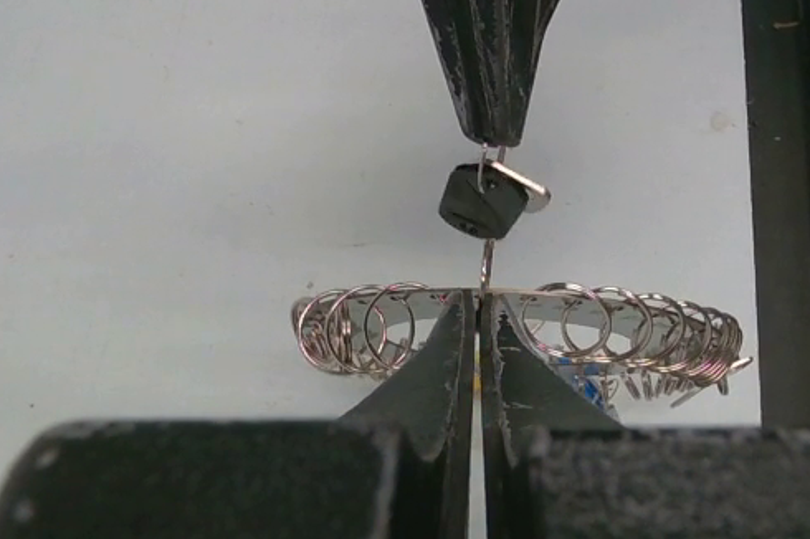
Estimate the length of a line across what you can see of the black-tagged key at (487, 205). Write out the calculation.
Actual size ≈ 1.9 cm
Edges: (447, 185), (517, 220)
Size in pixels = sqrt((517 - 447)^2 + (220 - 185)^2) = 78 px
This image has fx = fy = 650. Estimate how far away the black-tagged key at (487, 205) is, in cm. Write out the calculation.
Distance from the camera = focal length * actual size / size in pixels = 650 * 1.9 / 78 = 15.8 cm
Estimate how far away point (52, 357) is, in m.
0.387
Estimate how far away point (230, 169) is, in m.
0.418
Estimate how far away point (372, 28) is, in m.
0.442
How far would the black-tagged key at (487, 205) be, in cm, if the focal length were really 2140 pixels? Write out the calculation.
Distance from the camera = focal length * actual size / size in pixels = 2140 * 1.9 / 78 = 52.1 cm
